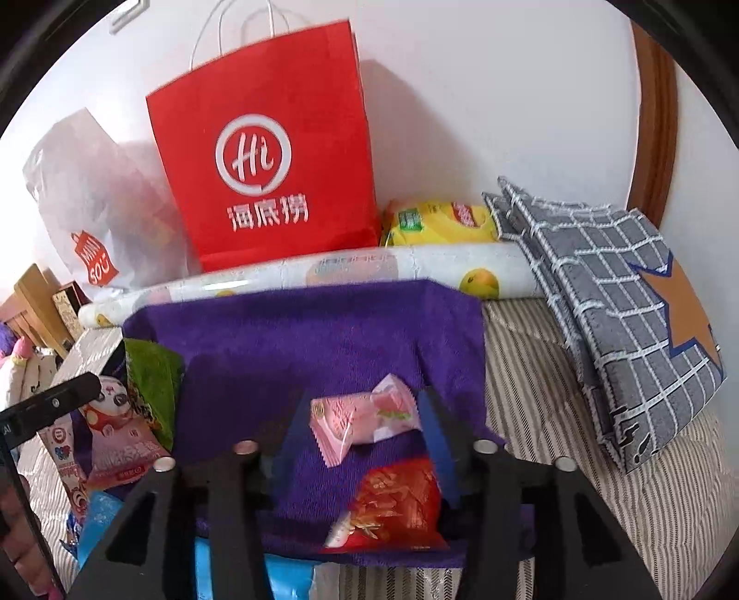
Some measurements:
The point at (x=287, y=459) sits 0.077 metres from the camera.
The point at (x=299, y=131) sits 0.206 metres from the camera.
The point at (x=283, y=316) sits 0.253 metres from the camera.
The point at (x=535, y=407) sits 0.174 metres from the camera.
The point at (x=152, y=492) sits 0.048 metres from the camera.
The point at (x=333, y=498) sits 0.141 metres from the camera.
